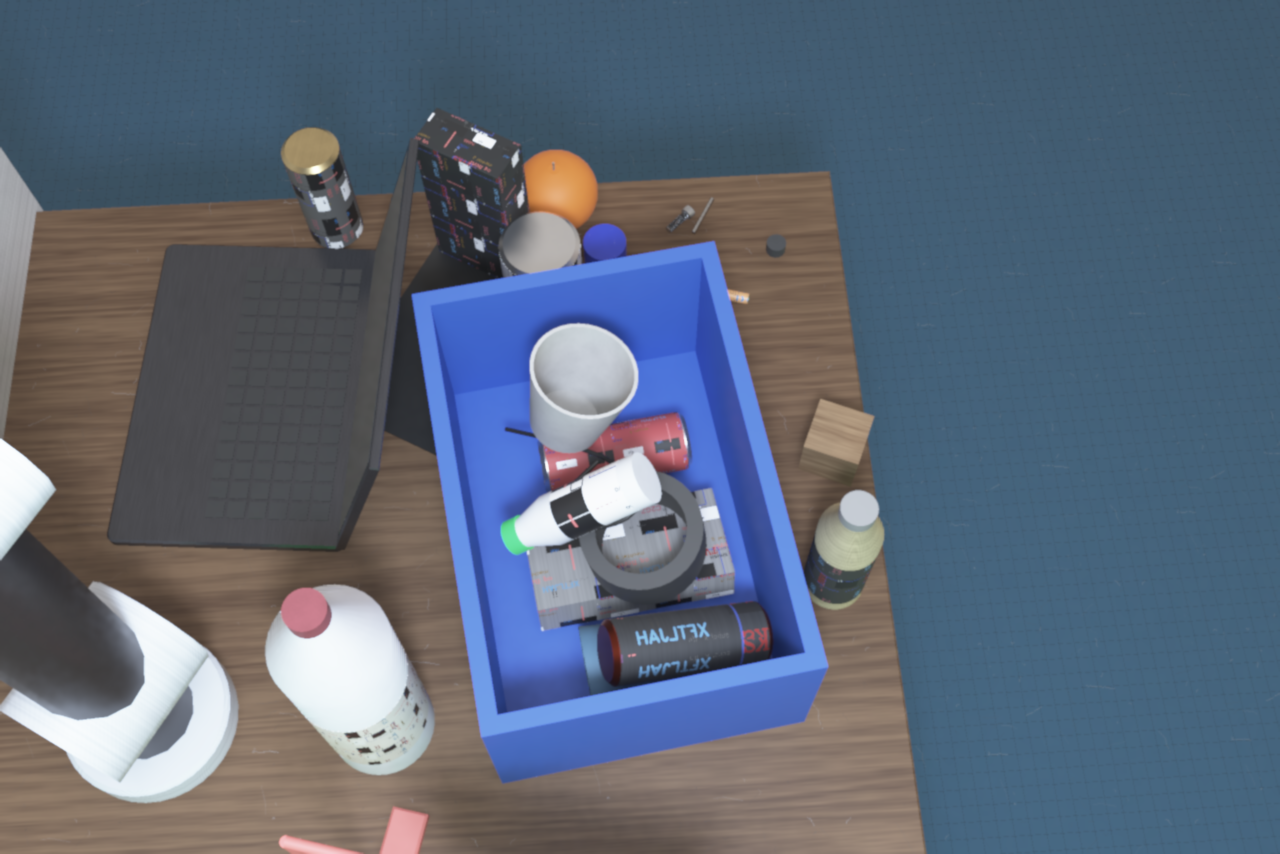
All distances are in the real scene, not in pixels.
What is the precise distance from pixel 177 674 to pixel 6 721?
0.234 metres

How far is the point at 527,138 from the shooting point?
7.930ft

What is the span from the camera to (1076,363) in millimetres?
2230

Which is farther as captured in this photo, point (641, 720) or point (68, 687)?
point (641, 720)

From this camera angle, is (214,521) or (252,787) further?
(214,521)

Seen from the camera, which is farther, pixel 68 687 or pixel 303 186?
pixel 303 186

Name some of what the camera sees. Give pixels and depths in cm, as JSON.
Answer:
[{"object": "bolt", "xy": [681, 218], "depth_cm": 141.2}, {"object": "cup", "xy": [578, 385], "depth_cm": 122.8}]

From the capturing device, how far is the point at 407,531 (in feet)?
4.199

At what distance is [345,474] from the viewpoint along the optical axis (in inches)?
50.81

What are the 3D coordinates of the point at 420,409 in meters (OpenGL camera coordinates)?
(-0.206, 0.016, -1.330)

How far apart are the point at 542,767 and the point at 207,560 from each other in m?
0.364

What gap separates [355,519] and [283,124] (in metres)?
1.422

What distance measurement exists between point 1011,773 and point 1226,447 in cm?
62.7

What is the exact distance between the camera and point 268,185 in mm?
2377

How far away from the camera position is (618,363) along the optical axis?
1184 millimetres

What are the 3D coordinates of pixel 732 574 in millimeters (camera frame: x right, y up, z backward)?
(79, -126, -1205)

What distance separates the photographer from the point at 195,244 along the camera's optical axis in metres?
1.399

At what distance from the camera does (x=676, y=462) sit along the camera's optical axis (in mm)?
1263
